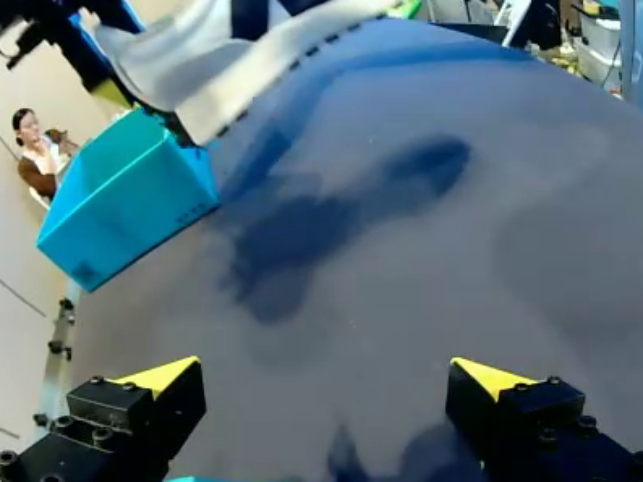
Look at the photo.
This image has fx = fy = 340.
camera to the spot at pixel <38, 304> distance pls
~1.607 m
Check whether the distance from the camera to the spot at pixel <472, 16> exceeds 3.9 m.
no
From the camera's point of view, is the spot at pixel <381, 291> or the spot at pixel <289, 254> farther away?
the spot at pixel <289, 254>
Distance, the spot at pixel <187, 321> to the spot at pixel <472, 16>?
~2.114 m
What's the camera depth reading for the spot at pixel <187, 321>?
~0.389 m
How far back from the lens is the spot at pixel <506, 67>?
~0.501 m
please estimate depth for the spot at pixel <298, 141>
~0.553 m
